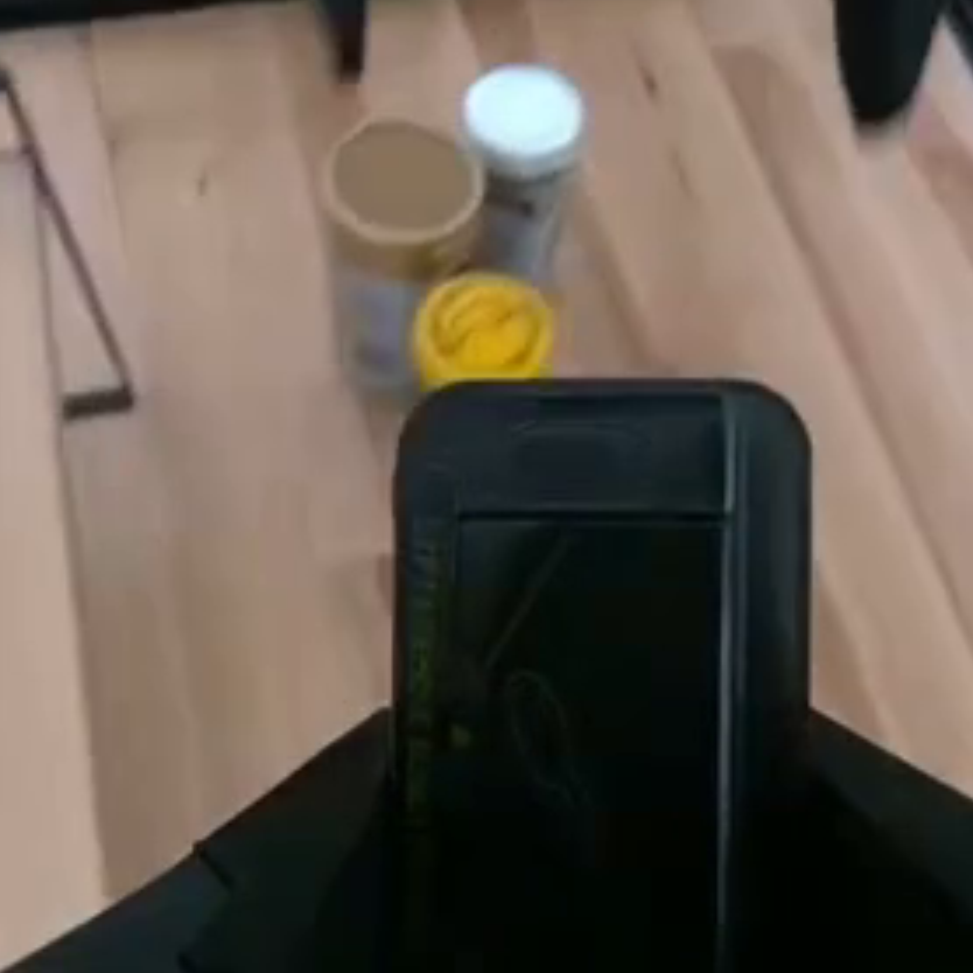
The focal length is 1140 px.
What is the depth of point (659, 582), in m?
0.084
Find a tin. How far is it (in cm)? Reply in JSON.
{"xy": [404, 197], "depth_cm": 40.4}
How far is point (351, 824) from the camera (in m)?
0.078
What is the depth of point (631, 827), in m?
0.083
